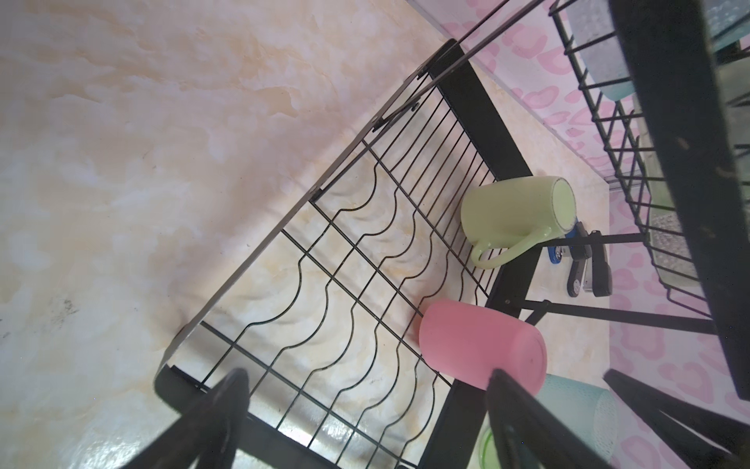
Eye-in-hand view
[request] If you read the image row by row starting at the bottom edge, which of the mug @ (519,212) or the solid pink cup comes up first?
[reply] the solid pink cup
[request] If the mug were moved across to the opposite side of the gripper, which way would it go in the image, right or left?
[reply] left
